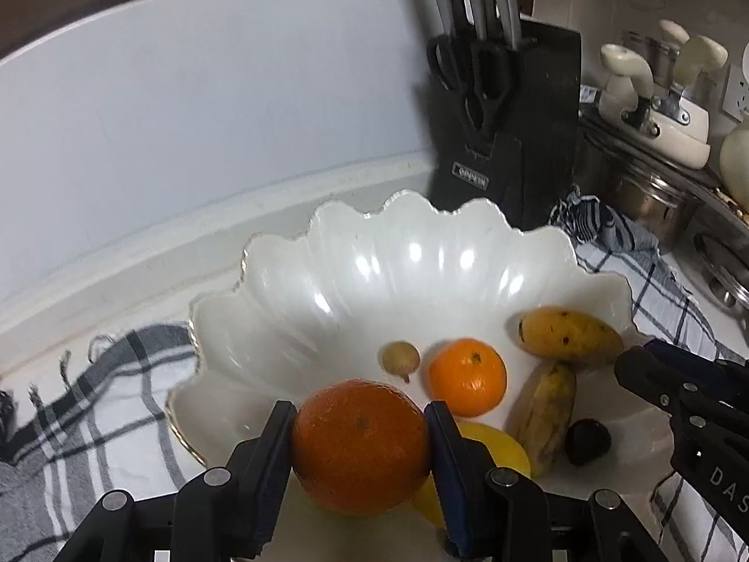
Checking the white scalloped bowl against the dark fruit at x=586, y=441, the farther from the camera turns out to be the white scalloped bowl.
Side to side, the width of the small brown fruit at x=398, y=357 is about 0.027m.
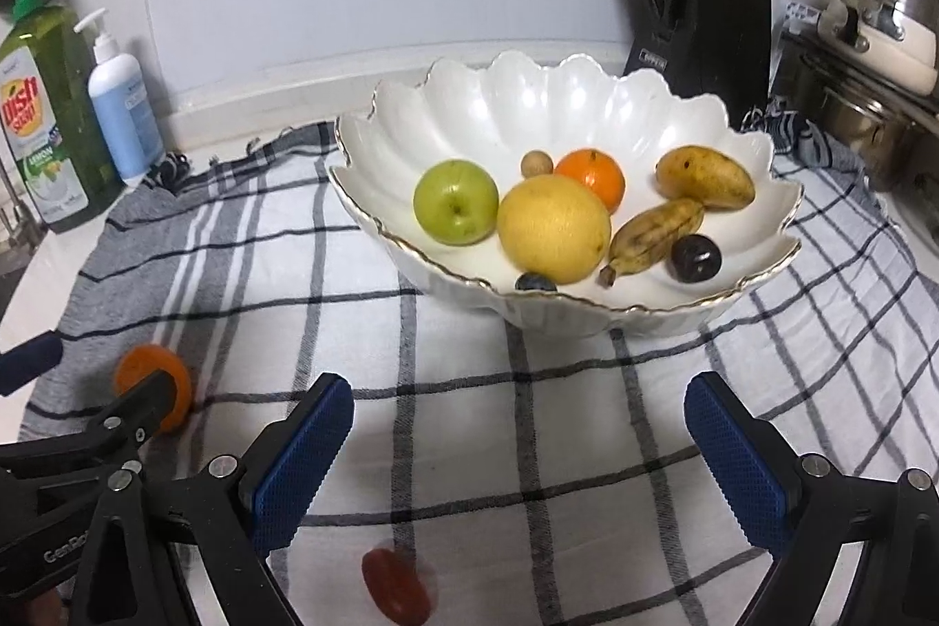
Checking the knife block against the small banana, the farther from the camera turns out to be the knife block.
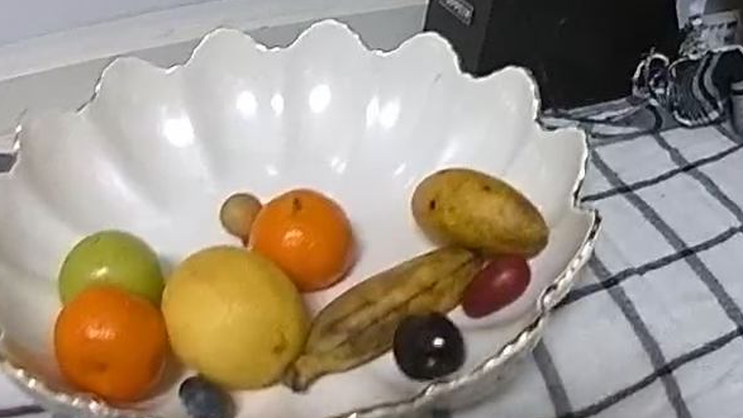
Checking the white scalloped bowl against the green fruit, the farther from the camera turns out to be the white scalloped bowl.
